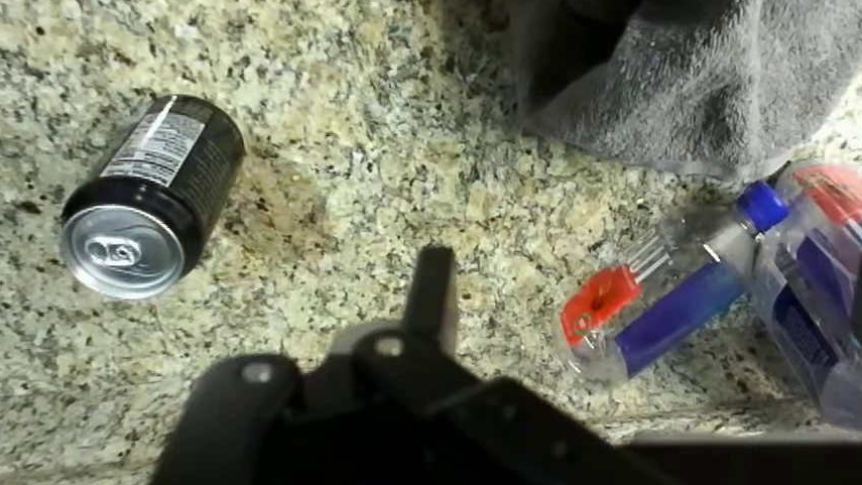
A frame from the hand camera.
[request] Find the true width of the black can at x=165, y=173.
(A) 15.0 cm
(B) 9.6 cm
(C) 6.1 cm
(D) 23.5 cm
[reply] (C)
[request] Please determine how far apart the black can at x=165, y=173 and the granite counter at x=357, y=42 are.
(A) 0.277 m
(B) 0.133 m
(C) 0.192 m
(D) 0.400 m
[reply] (B)
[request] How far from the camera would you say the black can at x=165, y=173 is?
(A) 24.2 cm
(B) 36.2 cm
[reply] (B)
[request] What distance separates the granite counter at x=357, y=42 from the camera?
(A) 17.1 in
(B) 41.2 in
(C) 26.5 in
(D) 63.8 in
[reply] (A)
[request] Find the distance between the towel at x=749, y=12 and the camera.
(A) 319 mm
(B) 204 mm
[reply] (A)
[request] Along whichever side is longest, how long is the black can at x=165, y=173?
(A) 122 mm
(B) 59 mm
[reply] (A)
